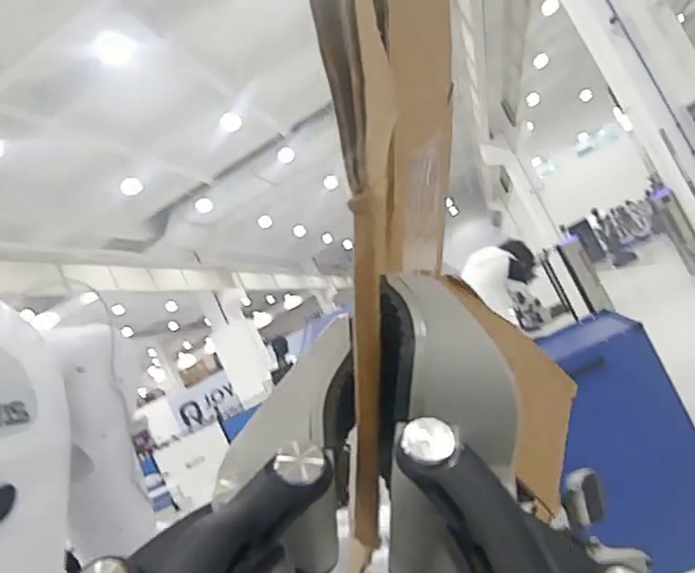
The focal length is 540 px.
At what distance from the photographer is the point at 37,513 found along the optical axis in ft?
1.061

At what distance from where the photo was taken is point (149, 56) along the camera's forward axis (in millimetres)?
4740

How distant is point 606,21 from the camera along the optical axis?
4.301 m

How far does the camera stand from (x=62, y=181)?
5.523 m

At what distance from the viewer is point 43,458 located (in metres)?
0.327

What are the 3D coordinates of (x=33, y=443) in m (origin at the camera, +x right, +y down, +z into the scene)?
(-0.187, 0.094, 0.317)

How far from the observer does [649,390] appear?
1.454 metres

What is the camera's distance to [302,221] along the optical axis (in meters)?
6.940

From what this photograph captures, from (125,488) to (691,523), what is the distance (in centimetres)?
157.9

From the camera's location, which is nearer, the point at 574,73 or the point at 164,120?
the point at 164,120

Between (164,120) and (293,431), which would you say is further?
(164,120)

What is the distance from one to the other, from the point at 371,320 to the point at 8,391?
28.8 centimetres

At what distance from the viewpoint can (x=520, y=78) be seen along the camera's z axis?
643.9cm

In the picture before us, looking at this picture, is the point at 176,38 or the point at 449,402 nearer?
the point at 449,402

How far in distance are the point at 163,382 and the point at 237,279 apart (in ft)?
4.992

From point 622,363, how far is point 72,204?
5.932 metres

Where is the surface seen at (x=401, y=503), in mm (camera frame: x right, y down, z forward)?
(9, 34, 85)

